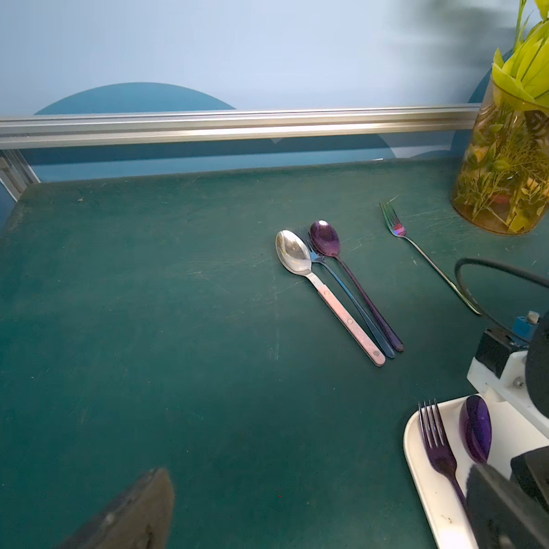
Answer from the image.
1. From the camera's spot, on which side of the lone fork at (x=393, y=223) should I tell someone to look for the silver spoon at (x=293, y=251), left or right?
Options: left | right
left
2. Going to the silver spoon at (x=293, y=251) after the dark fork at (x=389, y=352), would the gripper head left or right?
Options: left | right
left
